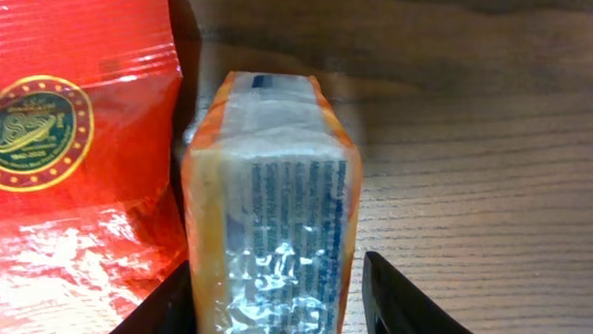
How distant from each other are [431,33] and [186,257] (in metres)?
0.090

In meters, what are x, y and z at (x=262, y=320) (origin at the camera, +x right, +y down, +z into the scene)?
(-0.006, 0.028, 0.068)

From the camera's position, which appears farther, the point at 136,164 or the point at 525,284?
the point at 525,284

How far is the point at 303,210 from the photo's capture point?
0.061m

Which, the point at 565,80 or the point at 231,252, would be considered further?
the point at 565,80

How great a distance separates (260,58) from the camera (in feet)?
0.320

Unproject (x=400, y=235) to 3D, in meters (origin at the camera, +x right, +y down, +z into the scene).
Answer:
(0.034, 0.022, 0.125)

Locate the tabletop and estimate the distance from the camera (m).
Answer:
(504,121), 0.109 m

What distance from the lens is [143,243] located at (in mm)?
89

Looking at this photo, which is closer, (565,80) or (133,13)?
(133,13)

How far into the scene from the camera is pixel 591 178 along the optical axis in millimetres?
119

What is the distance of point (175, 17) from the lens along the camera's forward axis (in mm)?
92

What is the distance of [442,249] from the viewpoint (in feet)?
0.421

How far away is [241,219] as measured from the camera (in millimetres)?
60

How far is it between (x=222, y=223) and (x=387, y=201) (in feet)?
0.234

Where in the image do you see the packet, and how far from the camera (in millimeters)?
[276, 167], 58 millimeters

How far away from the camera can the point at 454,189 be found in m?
0.118

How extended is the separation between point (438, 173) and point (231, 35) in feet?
0.241

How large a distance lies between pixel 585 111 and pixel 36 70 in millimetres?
146
